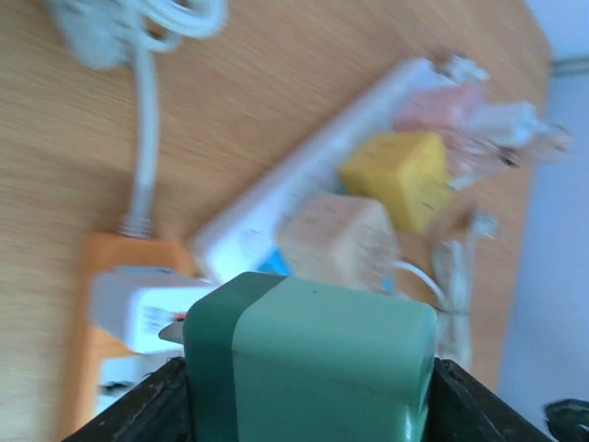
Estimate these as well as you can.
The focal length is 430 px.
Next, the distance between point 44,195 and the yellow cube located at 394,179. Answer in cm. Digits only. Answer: 21.3
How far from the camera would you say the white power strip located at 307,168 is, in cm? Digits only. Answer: 31.2
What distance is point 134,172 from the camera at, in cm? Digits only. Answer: 25.6
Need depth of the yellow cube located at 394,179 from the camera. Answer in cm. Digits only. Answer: 29.6
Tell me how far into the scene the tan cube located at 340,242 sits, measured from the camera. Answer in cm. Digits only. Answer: 25.6
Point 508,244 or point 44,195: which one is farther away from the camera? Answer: point 508,244
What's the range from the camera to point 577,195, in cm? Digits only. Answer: 73.1
